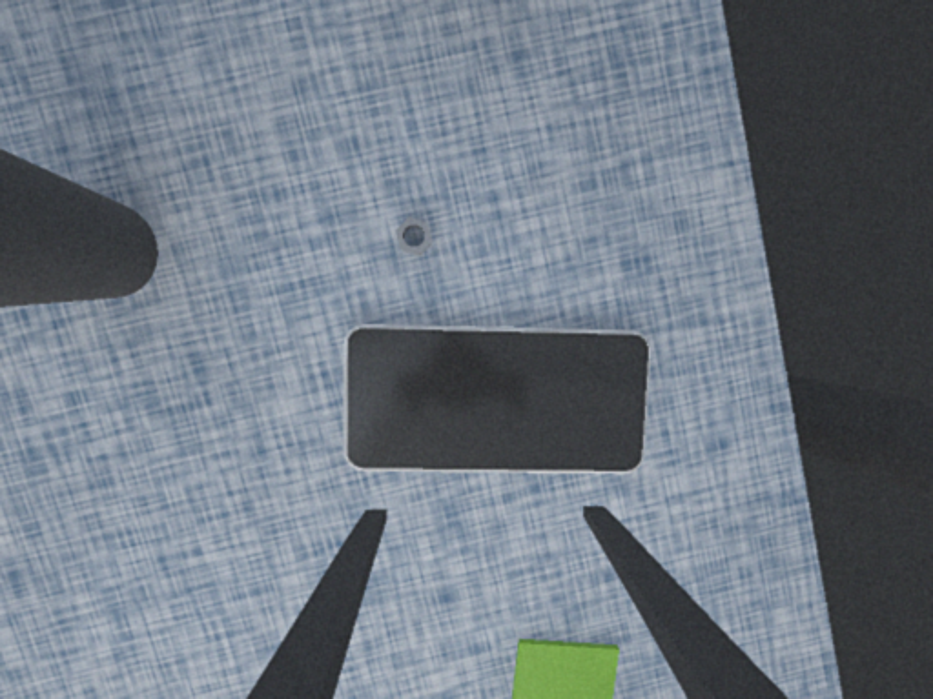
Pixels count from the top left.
lateral offset of the phone @ (x=494, y=399) from the gripper fingers in mm? A rough figure will do. Right by 10 millimetres
what move, relative to the hand itself, reaches the tile @ (x=563, y=670)
Answer in mm. A rough figure will do. Right by 50 millimetres, down by 132 millimetres and forward by 79 millimetres
How much should the claw move across and up or down to aim at the nut @ (x=409, y=226) in mm? A rough figure will do. Left by 33 millimetres and up by 109 millimetres
if the hand moves 30 millimetres straight ahead, does it still fall short of the nut @ (x=409, y=226)
True or false? True
